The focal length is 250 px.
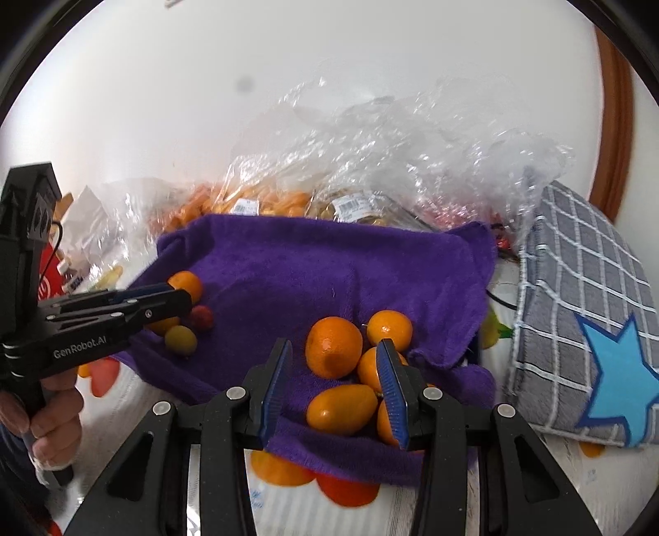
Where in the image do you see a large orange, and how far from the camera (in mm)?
(334, 347), 153 mm

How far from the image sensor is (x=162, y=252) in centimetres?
25.7

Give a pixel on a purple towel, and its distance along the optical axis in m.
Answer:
(321,268), 0.259 m

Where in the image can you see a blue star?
(585, 322)

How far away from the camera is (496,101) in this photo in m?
0.26

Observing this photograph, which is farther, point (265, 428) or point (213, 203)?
point (213, 203)

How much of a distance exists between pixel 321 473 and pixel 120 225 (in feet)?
1.47

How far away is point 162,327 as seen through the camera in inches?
7.30

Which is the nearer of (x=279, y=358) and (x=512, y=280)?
(x=279, y=358)

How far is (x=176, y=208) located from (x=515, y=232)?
0.48 meters

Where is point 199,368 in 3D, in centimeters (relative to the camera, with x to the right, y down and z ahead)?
(-10.9, 7.2, 17.6)

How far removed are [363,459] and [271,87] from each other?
474 millimetres

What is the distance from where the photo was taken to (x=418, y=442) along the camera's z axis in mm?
63

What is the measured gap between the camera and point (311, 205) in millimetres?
321

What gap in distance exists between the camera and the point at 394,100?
30.4cm

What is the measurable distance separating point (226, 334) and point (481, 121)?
32.3 centimetres

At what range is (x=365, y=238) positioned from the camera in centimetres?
26.1

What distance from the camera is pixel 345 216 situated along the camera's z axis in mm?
293

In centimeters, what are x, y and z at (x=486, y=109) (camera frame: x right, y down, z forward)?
(16.7, -18.7, 19.4)

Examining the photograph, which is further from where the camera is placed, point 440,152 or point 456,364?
point 440,152
